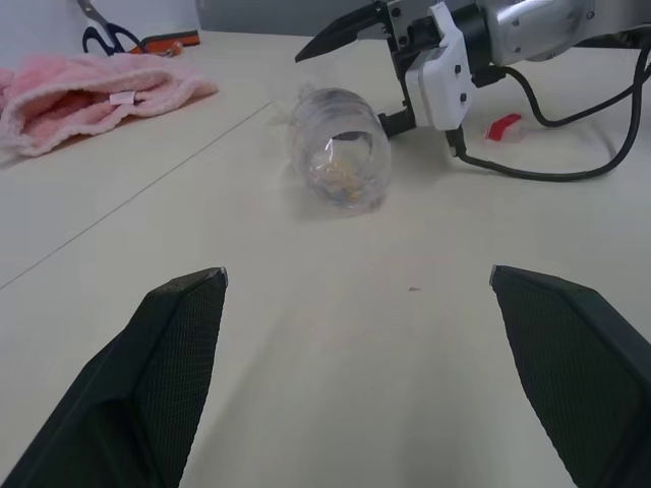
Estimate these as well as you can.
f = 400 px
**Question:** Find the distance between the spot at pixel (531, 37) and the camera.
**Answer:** 25.2 cm.

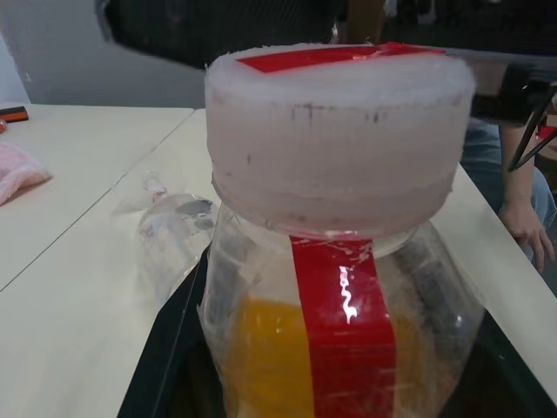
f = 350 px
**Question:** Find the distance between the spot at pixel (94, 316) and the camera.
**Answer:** 22.9 cm.

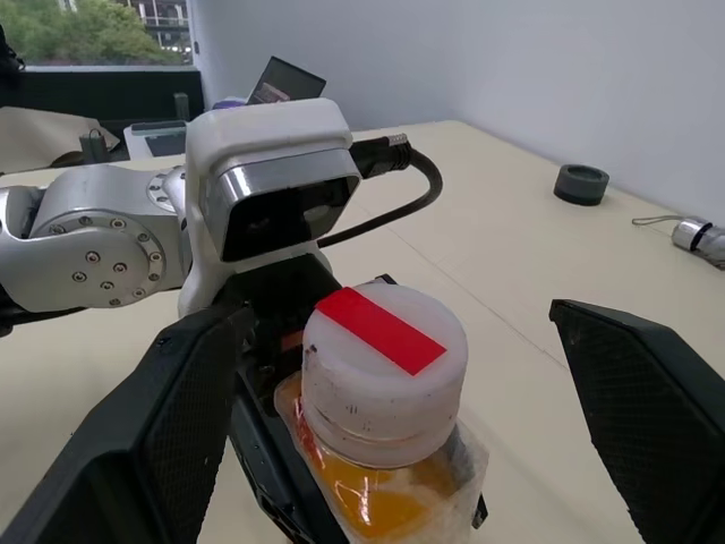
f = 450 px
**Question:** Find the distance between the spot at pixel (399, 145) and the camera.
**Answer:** 16.8 cm.

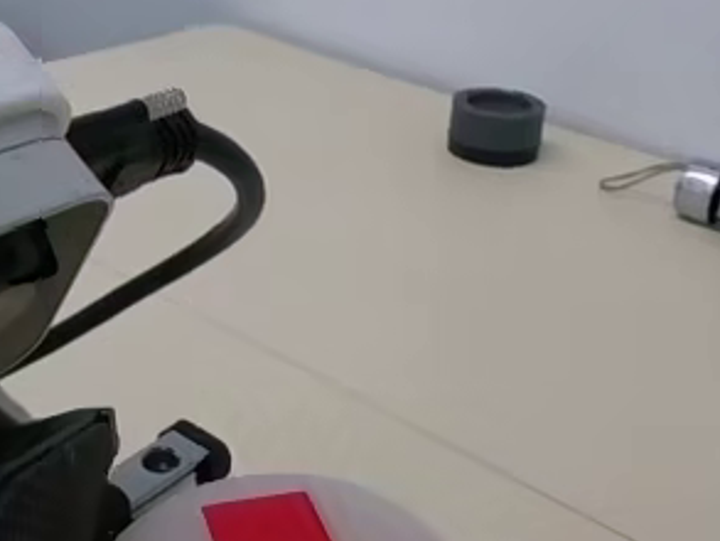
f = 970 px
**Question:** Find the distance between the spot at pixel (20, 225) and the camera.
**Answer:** 10.7 cm.

